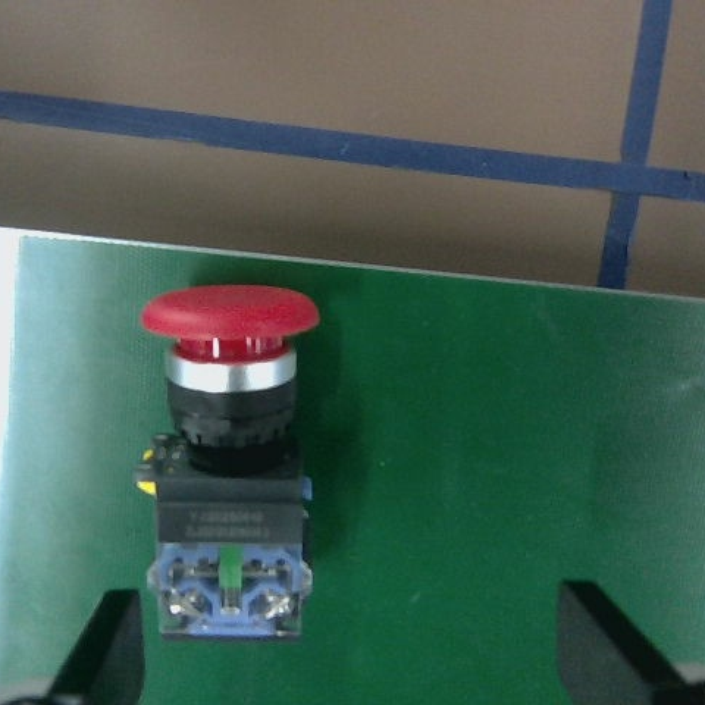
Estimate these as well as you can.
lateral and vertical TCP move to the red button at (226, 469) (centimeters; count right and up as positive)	[-2.7, +3.1]
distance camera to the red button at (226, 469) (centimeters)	15.6
